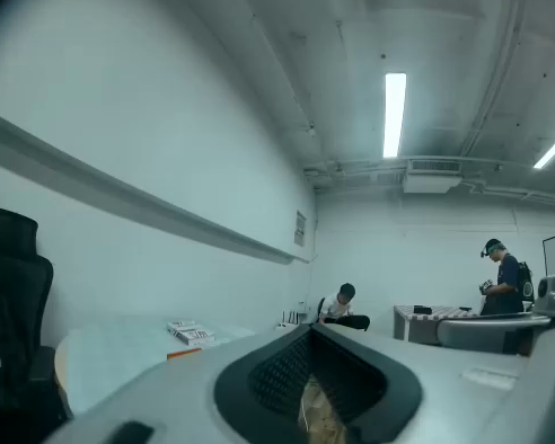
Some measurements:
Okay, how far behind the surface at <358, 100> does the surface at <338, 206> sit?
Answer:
1.6m.
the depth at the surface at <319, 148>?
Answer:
2.4m.
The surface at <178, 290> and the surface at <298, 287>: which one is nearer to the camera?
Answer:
The surface at <178, 290>.
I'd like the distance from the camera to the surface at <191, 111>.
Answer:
1.2m.
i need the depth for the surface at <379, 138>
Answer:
2.1m.
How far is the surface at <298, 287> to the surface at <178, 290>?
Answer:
2.1m.
